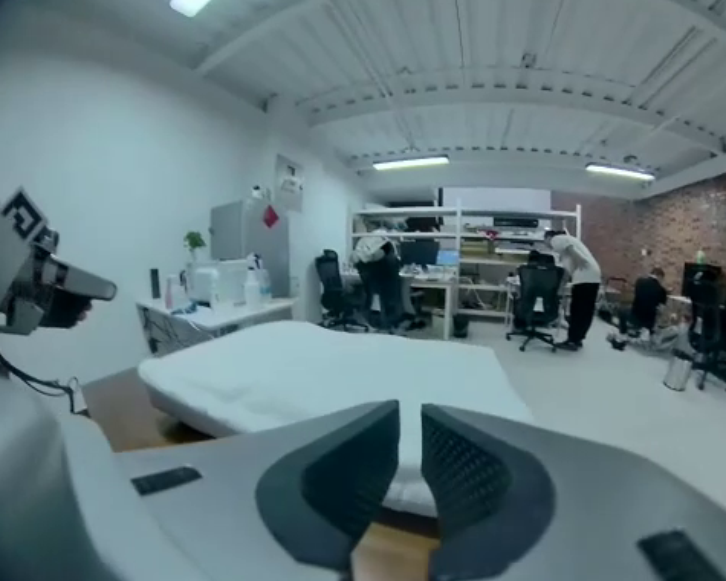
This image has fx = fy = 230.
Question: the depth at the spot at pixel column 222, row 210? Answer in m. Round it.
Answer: About 1.79 m from the camera.

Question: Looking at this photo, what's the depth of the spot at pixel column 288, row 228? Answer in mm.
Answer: Looks like 2082 mm.

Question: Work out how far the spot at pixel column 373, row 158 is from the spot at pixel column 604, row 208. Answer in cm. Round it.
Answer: Around 499 cm.

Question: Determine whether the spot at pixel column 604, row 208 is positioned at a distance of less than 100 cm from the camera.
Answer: No

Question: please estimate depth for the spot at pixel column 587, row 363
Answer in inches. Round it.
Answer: 64 in.

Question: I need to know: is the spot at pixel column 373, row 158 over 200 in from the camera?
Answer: No

